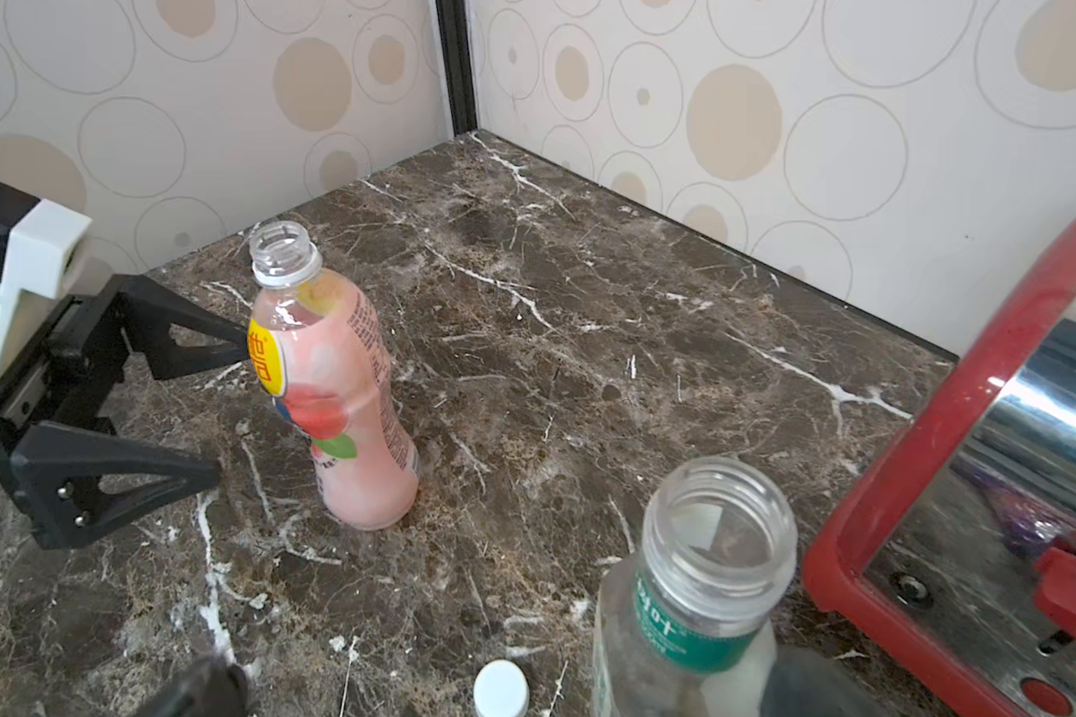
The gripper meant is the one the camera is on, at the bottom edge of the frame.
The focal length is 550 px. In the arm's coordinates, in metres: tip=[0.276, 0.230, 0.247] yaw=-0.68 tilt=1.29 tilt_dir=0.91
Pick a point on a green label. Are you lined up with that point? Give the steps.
Green label: at (704, 654)
Going straight down, the gripper lands: below the picture
Gap right in the picture ≈ 0.055 m
Gap up in the picture ≈ 0.033 m
Picture right, in the arm's axes = (cos(yaw), sin(yaw)) = (cos(-0.68), sin(-0.68)) = (0.778, -0.629)
Picture up, in the arm's axes = (-sin(yaw), cos(yaw)) = (0.629, 0.778)
Move = gap right · picture right + gap up · picture up = 0.055 · (0.778, -0.629) + 0.033 · (0.629, 0.778) = (0.064, -0.009) m
Target = tip + move = (0.276, 0.230) + (0.064, -0.009) = (0.340, 0.221) m
Length of the move = √(0.064² + (-0.009)²) = 0.065 m
Lined up (within 0.02 m)? 0.065 ≥ 0.02, so no
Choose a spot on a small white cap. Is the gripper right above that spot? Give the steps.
Small white cap: at (501, 682)
Going straight down, the gripper lands: below the picture
Gap right in the picture ≈ -0.016 m
Gap up in the picture ≈ 0.077 m
Picture right, in the arm's axes = (cos(yaw), sin(yaw)) = (cos(-0.68), sin(-0.68)) = (0.778, -0.629)
Picture up, in the arm's axes = (-sin(yaw), cos(yaw)) = (0.629, 0.778)
Move = gap right · picture right + gap up · picture up = -0.016 · (0.778, -0.629) + 0.077 · (0.629, 0.778) = (0.036, 0.070) m
Target = tip + move = (0.276, 0.230) + (0.036, 0.070) = (0.312, 0.300) m
Length of the move = √(0.036² + 0.070²) = 0.079 m
Lined up (within 0.02 m)? 0.079 ≥ 0.02, so no
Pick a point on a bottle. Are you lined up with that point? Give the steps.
Bottle: at (319, 356)
Going straight down, the gripper lands: below the picture
Gap right in the picture ≈ -0.101 m
Gap up in the picture ≈ 0.171 m
Picture right, in the arm's axes = (cos(yaw), sin(yaw)) = (cos(-0.68), sin(-0.68)) = (0.778, -0.629)
Picture up, in the arm's axes = (-sin(yaw), cos(yaw)) = (0.629, 0.778)
Move = gap right · picture right + gap up · picture up = -0.101 · (0.778, -0.629) + 0.171 · (0.629, 0.778) = (0.029, 0.197) m
Target = tip + move = (0.276, 0.230) + (0.029, 0.197) = (0.305, 0.427) m
Length of the move = √(0.029² + 0.197²) = 0.199 m
Lined up (within 0.02 m)? 0.199 ≥ 0.02, so no
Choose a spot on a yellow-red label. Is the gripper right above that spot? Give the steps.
Yellow-red label: at (264, 349)
Going straight down, the gripper lands: below the picture
Gap right in the picture ≈ -0.128 m
Gap up in the picture ≈ 0.171 m
Picture right, in the arm's axes = (cos(yaw), sin(yaw)) = (cos(-0.68), sin(-0.68)) = (0.778, -0.629)
Picture up, in the arm's axes = (-sin(yaw), cos(yaw)) = (0.629, 0.778)
Move = gap right · picture right + gap up · picture up = -0.128 · (0.778, -0.629) + 0.171 · (0.629, 0.778) = (0.008, 0.214) m
Target = tip + move = (0.276, 0.230) + (0.008, 0.214) = (0.284, 0.444) m
Length of the move = √(0.008² + 0.214²) = 0.214 m
Lined up (within 0.02 m)? 0.214 ≥ 0.02, so no
